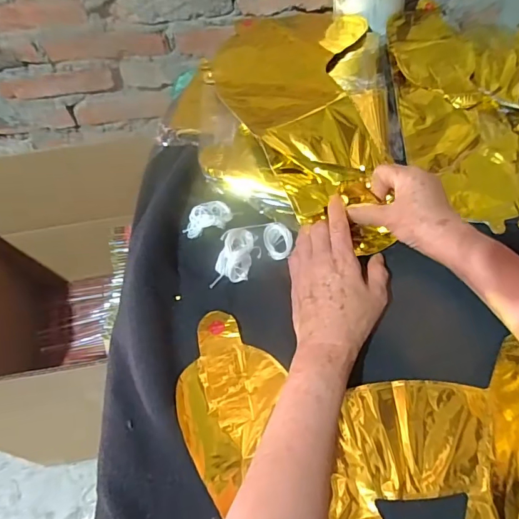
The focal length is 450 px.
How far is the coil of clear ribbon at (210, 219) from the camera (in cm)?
51.2
